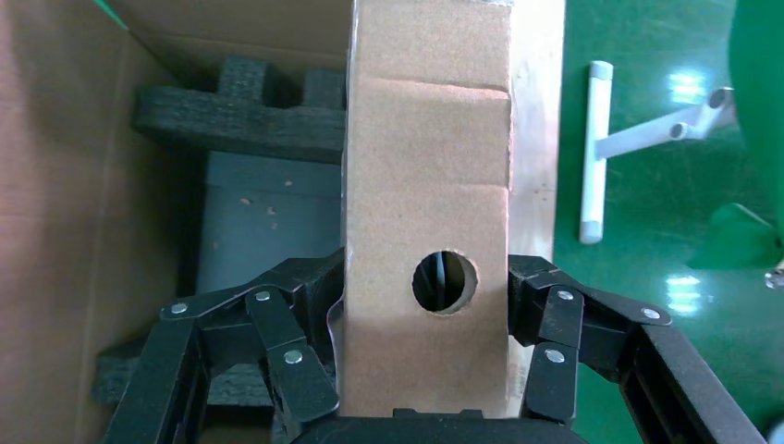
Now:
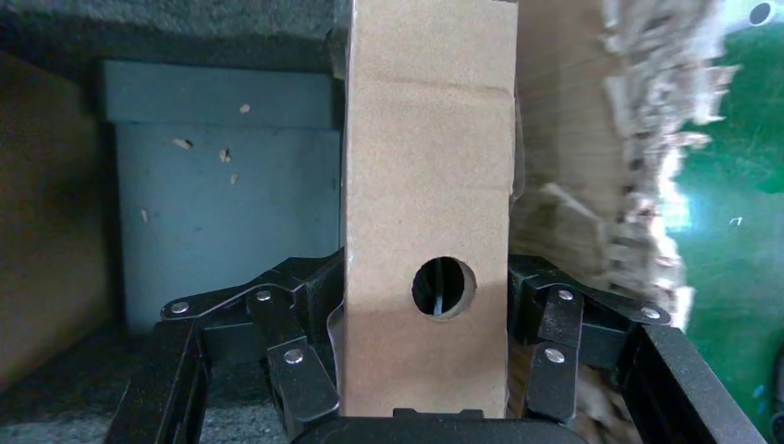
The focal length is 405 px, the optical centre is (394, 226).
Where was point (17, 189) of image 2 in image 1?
[151, 220]
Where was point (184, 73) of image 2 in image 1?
[254, 160]
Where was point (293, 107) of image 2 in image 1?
[317, 185]
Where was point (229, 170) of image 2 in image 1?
[272, 220]
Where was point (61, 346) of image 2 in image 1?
[151, 322]
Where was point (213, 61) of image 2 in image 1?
[273, 155]
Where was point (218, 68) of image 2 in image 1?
[275, 158]
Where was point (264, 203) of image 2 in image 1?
[291, 243]
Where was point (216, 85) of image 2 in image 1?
[272, 168]
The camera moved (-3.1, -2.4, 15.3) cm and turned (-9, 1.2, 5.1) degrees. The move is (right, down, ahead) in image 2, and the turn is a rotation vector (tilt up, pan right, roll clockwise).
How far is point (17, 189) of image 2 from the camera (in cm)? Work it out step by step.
Match in image 1: (151, 220)
Lens distortion: small
Without the rotation = (151, 220) rotated by (9, -1.2, -5.1) degrees = (134, 178)
Parallax in x = 134 − 17 = 117 px
Pixels from centre = 134 − 394 = -260 px
Depth = (focal length × move right − pixels from centre × move ahead) / parallax = (405 × (-3.1) − (-260) × 15.3) / 117 = (-1255.5 − (-3978)) / 117 = 2722.5 / 117 = 23.3 cm
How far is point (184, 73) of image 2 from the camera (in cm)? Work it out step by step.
Match in image 1: (254, 160)
Lens distortion: small
Without the rotation = (254, 160) rotated by (9, -1.2, -5.1) degrees = (231, 106)
Parallax in x = 231 − 184 = 47 px
Pixels from centre = 231 − 394 = -163 px
Depth = (focal length × move right − pixels from centre × move ahead) / parallax = (405 × (-3.1) − (-163) × 15.3) / 47 = (-1255.5 − (-2493.9)) / 47 = 1238.4 / 47 = 26.3 cm
